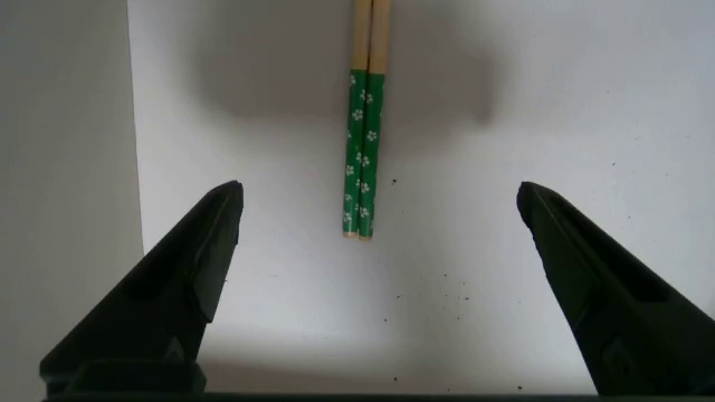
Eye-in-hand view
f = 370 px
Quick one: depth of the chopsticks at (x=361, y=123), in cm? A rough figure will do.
15 centimeters
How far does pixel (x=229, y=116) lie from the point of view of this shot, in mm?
160 millimeters
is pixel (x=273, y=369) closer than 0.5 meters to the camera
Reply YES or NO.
YES
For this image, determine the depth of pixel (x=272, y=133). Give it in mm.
165 millimeters
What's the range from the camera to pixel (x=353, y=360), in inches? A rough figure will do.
8 inches
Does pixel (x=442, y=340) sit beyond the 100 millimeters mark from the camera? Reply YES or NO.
YES
